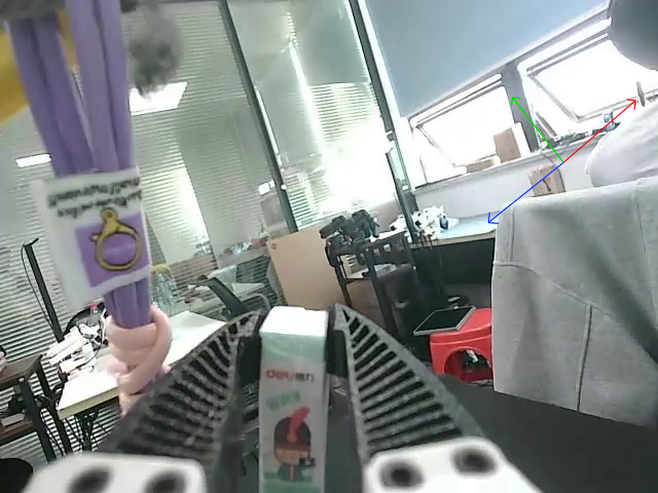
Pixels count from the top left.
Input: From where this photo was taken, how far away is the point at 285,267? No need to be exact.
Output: Roughly 2.8 m.
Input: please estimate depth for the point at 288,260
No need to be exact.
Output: That's 2.8 m.
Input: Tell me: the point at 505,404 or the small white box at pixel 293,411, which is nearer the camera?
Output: The small white box at pixel 293,411 is the nearer one.
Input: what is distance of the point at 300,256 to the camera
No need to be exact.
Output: It's roughly 2.8 m from the lens.
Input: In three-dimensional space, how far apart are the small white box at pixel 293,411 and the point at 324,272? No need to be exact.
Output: The distance is about 2.6 m.
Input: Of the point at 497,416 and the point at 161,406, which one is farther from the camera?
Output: Looks like the point at 497,416.
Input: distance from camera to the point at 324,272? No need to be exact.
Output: Estimated at 2.8 m.
